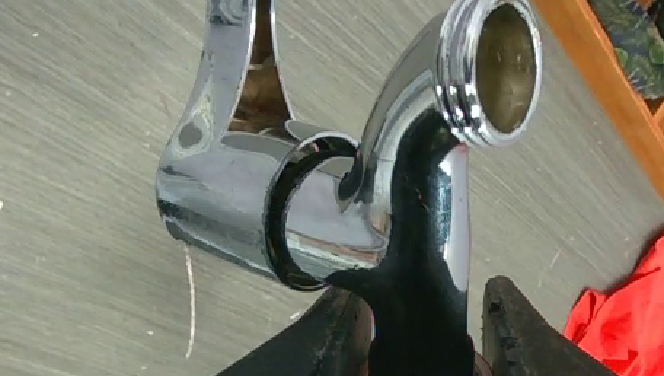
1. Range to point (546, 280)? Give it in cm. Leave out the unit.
55.4
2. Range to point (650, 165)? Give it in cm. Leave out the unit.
55.4
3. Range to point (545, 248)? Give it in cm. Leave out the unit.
53.8
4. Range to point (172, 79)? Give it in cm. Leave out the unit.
35.0
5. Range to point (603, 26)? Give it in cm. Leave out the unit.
43.6
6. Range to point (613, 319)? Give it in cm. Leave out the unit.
59.7
